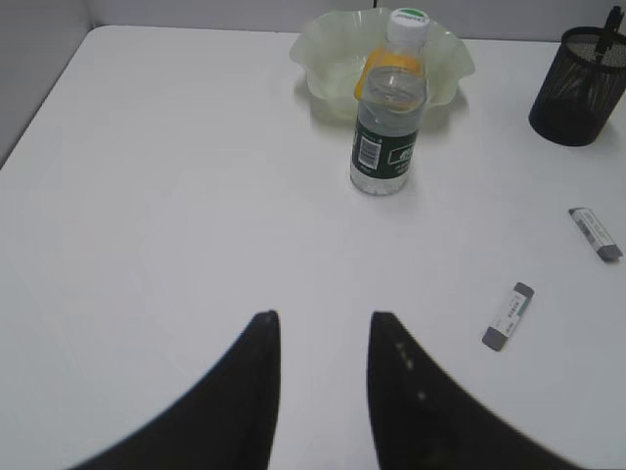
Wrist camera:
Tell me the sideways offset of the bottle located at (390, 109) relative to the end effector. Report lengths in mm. Right by 61 millimetres.
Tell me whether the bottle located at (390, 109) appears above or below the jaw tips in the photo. Above.
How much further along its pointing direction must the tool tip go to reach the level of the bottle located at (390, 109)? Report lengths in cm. 31.2 centimetres.
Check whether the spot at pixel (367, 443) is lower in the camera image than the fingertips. Yes.
